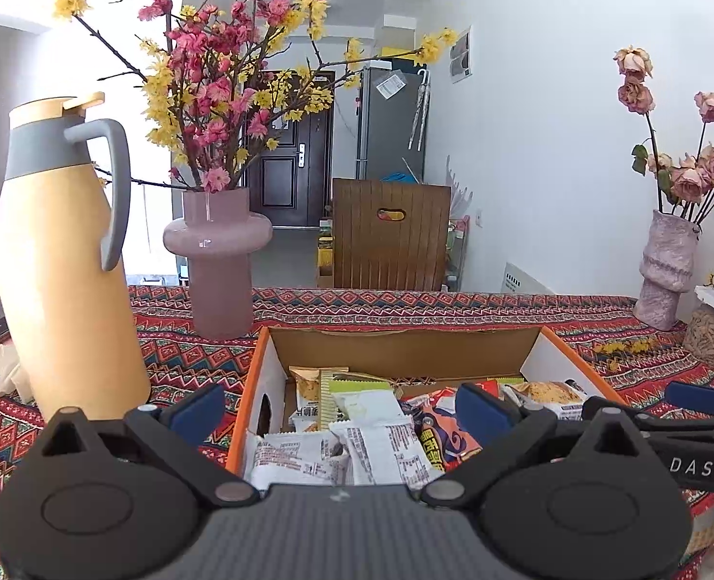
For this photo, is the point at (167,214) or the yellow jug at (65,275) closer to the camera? the yellow jug at (65,275)
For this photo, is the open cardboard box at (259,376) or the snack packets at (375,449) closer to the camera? the snack packets
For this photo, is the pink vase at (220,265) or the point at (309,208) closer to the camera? the pink vase at (220,265)
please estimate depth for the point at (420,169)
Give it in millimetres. approximately 2953 millimetres
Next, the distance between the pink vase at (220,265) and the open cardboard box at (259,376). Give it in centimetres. approximately 20.3 centimetres
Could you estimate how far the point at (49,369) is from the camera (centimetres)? approximately 22.4 centimetres
